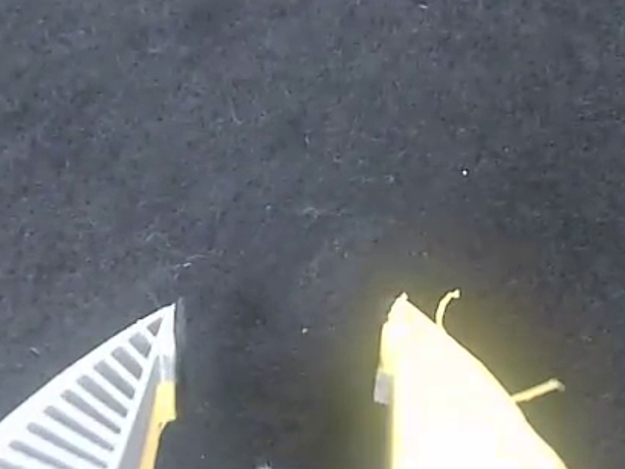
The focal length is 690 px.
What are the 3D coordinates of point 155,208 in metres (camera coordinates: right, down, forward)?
(-0.033, -0.005, 0.143)

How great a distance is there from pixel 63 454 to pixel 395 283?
0.086 m

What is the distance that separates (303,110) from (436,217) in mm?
38

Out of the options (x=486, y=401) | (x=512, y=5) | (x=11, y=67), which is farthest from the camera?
(x=512, y=5)

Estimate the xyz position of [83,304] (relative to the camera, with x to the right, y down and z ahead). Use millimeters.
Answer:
(-47, 15, 141)

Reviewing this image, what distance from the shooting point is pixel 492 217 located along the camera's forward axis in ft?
0.523

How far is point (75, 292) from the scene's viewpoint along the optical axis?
0.140m

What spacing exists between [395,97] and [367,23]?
0.017m

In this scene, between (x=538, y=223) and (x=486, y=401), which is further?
(x=538, y=223)

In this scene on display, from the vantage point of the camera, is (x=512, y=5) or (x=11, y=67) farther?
(x=512, y=5)

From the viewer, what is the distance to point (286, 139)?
148 millimetres

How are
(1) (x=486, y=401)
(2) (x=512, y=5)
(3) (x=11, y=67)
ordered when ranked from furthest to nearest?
(2) (x=512, y=5)
(3) (x=11, y=67)
(1) (x=486, y=401)

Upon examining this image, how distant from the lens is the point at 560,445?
0.166 metres

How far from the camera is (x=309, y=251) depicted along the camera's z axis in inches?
5.93

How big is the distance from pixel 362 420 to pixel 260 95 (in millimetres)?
74

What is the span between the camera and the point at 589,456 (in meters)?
0.167

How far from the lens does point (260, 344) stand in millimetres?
149

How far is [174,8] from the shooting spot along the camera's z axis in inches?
5.60

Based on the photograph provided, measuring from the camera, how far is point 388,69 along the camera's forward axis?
0.153 metres

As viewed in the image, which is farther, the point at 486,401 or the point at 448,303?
the point at 448,303

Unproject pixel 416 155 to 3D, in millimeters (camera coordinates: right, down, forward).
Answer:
(23, -17, 155)

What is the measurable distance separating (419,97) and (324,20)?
1.04 inches

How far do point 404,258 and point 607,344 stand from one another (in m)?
0.053
